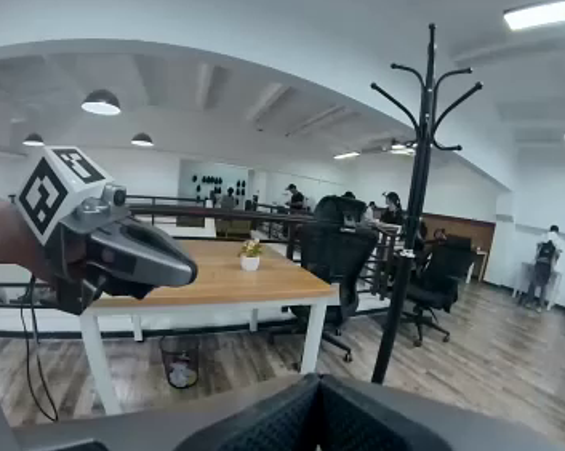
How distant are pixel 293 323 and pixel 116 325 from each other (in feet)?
4.849

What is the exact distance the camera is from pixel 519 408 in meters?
0.844

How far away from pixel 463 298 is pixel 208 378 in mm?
3871

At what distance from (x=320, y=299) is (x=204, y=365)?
1.015 meters

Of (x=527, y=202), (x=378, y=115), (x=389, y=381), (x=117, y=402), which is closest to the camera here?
(x=117, y=402)

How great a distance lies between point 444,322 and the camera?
2258mm

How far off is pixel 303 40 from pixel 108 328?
2.776 meters

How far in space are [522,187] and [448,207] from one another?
1851 mm

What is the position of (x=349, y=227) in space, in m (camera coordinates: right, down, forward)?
(0.384, 0.009, 1.349)

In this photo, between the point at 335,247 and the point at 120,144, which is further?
the point at 120,144

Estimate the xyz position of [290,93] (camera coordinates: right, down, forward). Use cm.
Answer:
(11.3, -288.3, 505.1)

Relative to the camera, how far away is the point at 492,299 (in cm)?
306.7

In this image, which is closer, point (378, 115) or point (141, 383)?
point (141, 383)

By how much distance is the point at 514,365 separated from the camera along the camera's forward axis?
130.8 cm

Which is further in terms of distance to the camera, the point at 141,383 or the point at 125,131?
the point at 125,131

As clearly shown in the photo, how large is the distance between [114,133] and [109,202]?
710.6 cm

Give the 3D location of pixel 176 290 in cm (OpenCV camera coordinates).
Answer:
(-37.8, 21.9, 81.4)

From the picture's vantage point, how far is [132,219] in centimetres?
26.7

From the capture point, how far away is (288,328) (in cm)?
184.8

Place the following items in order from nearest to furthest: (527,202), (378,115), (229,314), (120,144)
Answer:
(229,314), (378,115), (527,202), (120,144)

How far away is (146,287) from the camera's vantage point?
0.241 m

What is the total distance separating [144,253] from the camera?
0.706 ft

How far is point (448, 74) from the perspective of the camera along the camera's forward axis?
0.680 metres
